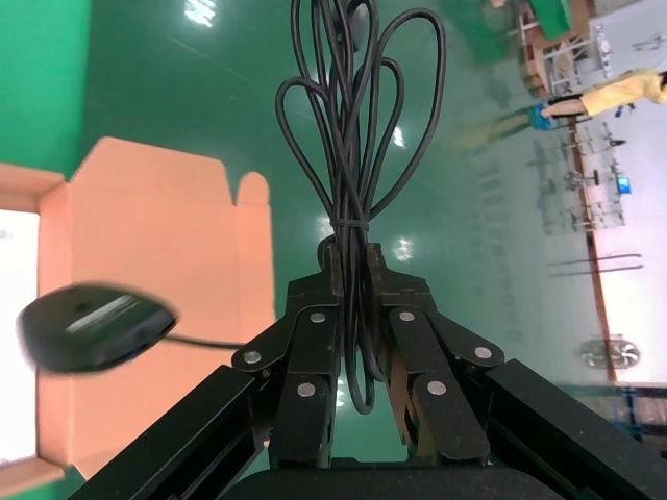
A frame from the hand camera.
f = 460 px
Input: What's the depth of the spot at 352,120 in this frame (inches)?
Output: 5.7 inches.
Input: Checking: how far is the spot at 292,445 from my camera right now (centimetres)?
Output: 7.5 centimetres.
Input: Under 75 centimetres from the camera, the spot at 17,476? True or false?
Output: True.
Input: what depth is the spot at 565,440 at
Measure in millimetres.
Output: 78 millimetres.
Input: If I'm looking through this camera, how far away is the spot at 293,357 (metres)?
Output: 0.098 metres.
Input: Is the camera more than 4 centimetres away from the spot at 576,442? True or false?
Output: True.
